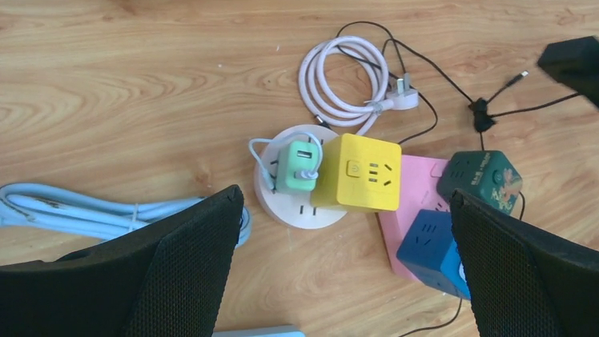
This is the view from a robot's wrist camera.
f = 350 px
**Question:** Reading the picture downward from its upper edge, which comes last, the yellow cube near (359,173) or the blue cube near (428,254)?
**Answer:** the blue cube

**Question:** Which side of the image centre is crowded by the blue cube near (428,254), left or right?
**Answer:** right

